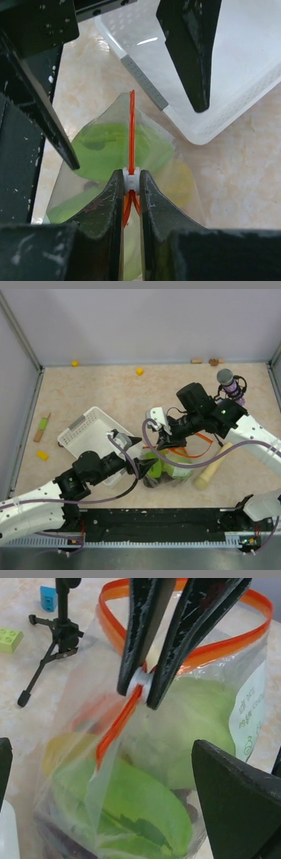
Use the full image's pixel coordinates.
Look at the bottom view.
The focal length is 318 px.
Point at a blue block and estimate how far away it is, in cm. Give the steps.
Pixel: (48, 598)
Edge pixels: (48, 586), (49, 612)
Size in pixels = √((49 − 48)² + (612 − 586)²) = 26 px
Physical size ≈ 4.5 cm
Depth = focal length × physical size ÷ size in pixels = 318 × 4.5 ÷ 26 = 55.0 cm
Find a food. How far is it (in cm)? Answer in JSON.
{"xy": [128, 814], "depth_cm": 19.1}
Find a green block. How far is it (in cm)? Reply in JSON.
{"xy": [7, 640], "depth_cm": 49.0}
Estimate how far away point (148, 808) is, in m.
0.191
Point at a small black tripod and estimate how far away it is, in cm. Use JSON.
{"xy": [58, 641], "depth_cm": 45.1}
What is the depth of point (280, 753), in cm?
42.3
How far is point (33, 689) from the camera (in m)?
0.459
